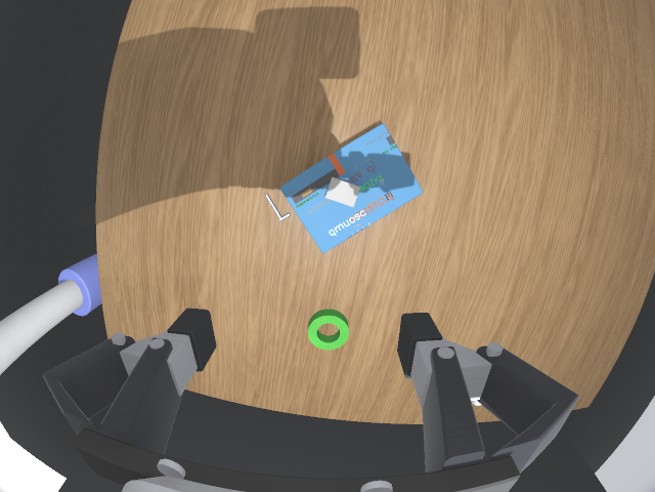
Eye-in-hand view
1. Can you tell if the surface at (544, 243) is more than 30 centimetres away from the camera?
yes
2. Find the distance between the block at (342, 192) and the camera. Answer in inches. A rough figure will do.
13 inches
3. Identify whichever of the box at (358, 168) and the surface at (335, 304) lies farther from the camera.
the surface at (335, 304)
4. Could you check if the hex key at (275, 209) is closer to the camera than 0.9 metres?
yes
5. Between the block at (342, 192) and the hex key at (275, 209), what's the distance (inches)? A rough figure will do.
4 inches
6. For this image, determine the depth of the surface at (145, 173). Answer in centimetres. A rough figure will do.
36 centimetres
